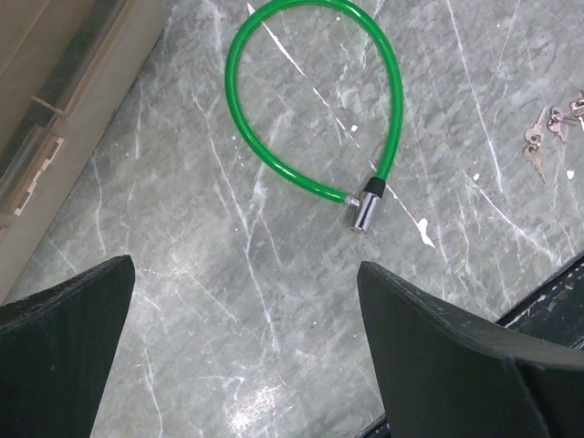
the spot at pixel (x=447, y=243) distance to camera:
0.433 meters.
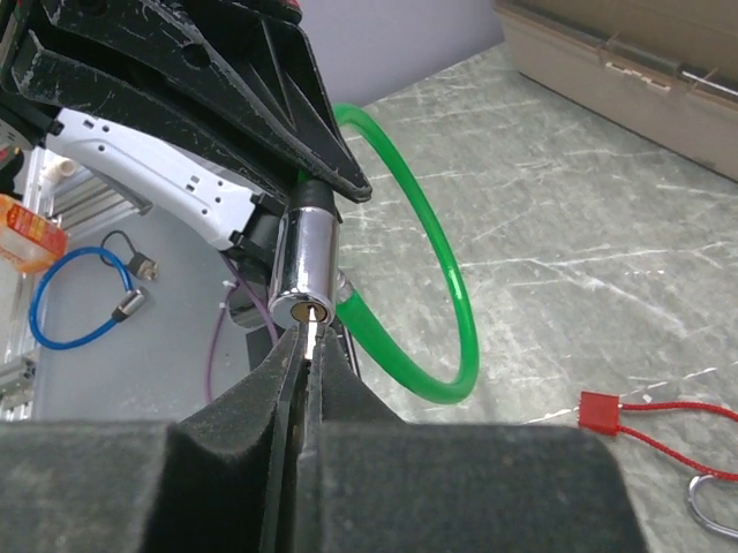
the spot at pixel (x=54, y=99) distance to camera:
0.160 meters.
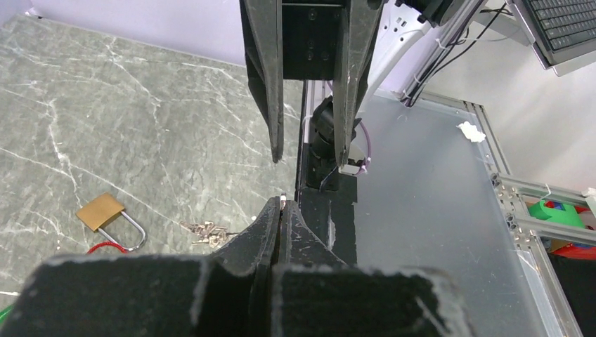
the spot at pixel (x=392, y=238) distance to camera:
0.612 meters.
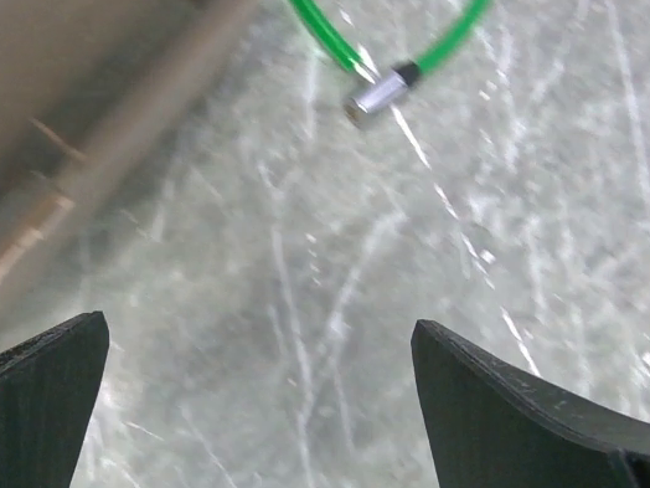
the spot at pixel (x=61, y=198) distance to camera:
0.226 meters.
